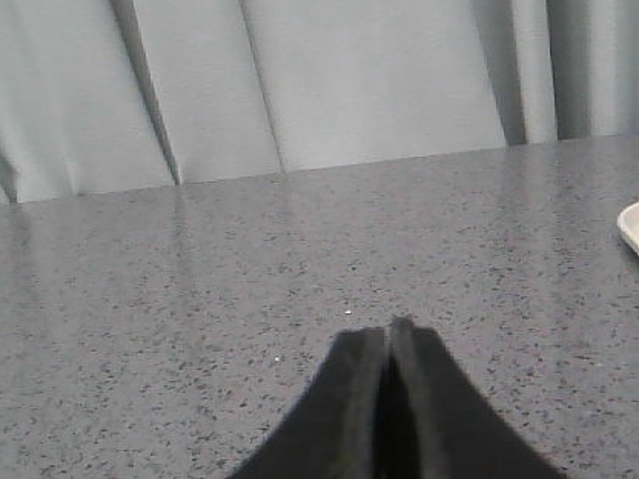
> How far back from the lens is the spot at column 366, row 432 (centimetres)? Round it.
9
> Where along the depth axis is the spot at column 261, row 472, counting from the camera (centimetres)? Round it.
7
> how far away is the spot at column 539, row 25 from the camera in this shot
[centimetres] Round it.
59
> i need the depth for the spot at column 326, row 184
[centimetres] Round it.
58
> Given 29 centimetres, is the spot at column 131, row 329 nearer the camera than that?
No.
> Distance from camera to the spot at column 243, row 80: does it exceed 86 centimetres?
No.
